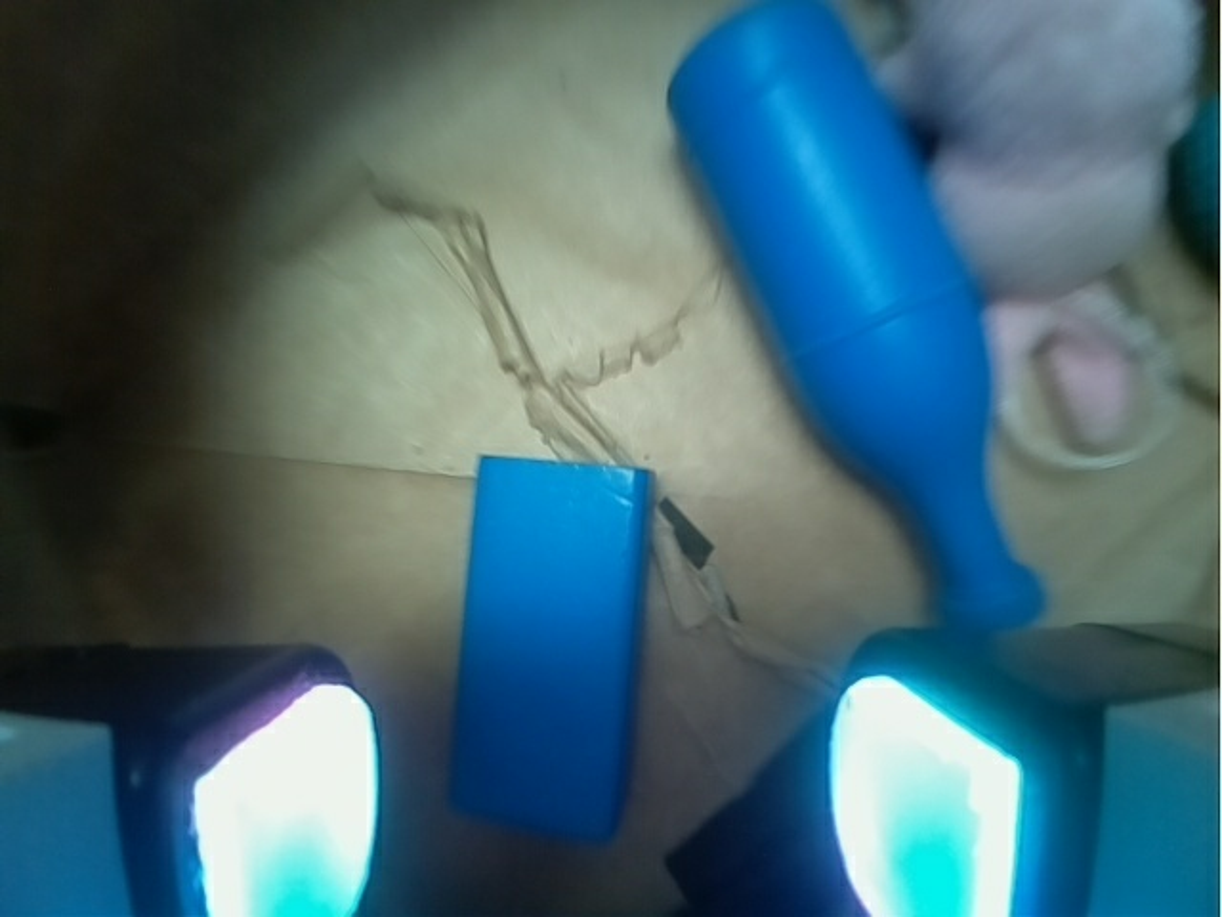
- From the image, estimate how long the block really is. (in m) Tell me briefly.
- Measured along its longest side, the block is about 0.066 m.
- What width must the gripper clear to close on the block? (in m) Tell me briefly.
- The block is roughly 0.031 m across.
